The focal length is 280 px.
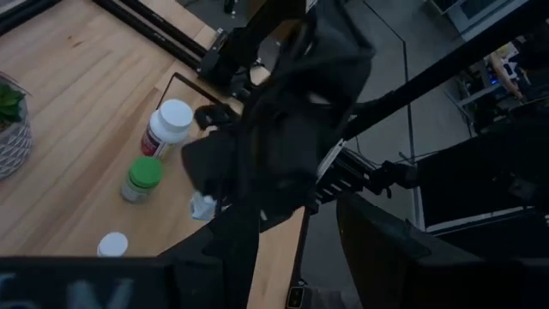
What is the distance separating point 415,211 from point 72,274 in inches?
120.92

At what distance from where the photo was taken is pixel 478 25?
5.332m

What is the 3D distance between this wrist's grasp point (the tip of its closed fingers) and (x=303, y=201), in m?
0.137

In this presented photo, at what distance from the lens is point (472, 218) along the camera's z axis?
87.02 inches

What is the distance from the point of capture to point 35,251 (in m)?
0.409

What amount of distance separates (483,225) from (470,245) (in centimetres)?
17.7

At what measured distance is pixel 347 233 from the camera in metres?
0.093

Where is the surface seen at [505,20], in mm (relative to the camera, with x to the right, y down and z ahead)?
(405, -242, 486)

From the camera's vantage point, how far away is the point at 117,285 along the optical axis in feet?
0.111

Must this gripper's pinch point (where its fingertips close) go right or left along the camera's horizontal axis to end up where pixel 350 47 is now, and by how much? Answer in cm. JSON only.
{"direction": "right", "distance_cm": 5.2}

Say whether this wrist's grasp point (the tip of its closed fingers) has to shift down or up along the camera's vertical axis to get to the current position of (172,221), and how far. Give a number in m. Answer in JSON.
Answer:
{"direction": "down", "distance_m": 0.095}

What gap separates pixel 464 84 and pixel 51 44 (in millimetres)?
6276

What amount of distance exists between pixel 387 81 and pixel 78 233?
12.806 feet

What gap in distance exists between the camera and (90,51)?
58.9cm

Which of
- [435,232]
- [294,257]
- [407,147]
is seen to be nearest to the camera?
[294,257]

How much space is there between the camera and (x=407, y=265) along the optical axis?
0.199ft

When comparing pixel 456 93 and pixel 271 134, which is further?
pixel 456 93

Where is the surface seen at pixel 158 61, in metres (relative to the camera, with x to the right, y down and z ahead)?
(-0.289, -0.235, 0.677)

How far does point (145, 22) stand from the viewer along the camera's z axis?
69.2 cm

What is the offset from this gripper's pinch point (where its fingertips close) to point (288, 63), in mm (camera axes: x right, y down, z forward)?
(0, -97, 121)

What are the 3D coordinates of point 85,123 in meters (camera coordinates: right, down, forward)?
(-0.363, -0.065, 0.523)

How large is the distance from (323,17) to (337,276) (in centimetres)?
188.3

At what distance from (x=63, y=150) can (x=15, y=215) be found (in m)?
0.122

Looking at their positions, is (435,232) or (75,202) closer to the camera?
(75,202)

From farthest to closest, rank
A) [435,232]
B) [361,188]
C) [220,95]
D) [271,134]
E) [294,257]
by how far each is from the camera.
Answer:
1. [435,232]
2. [361,188]
3. [220,95]
4. [294,257]
5. [271,134]

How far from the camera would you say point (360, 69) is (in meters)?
0.241

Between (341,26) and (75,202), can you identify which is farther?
(75,202)
